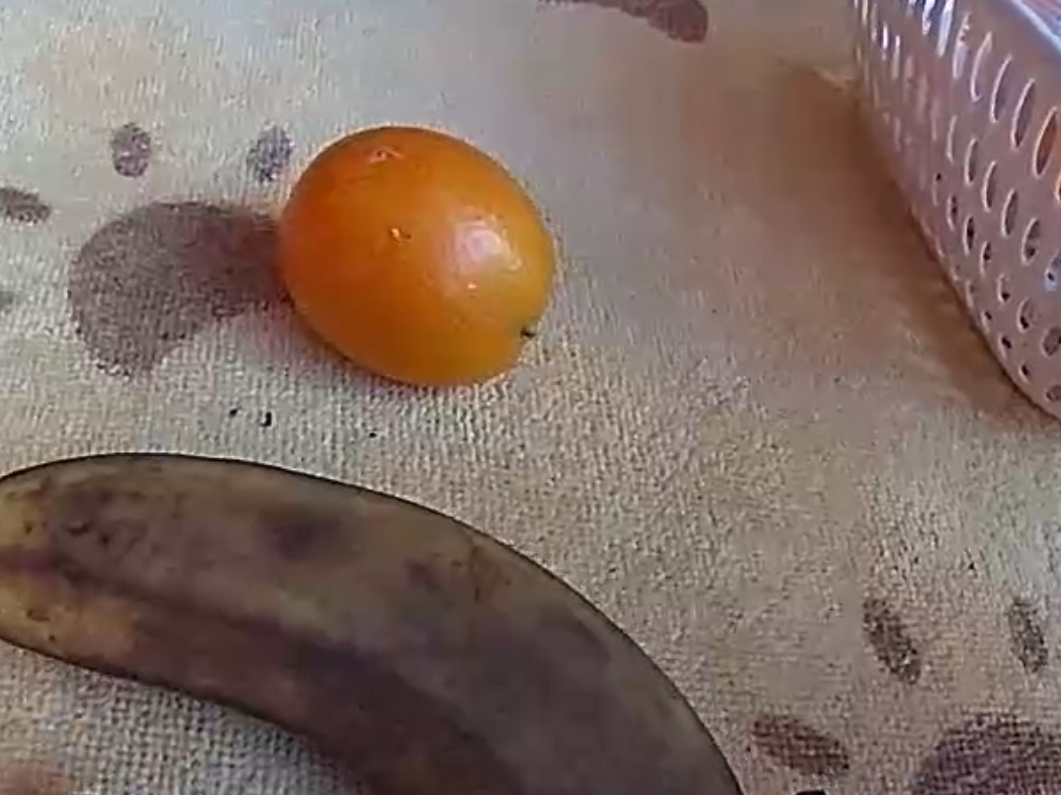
what is distance of the orange to the camera
Report lengths in inches. Just the number. 5.8
gripper aperture needed for the orange? Report lengths in inches. Just the number. 1.6
Estimate depth: the banana. Report lengths in inches. Just the number. 4.5
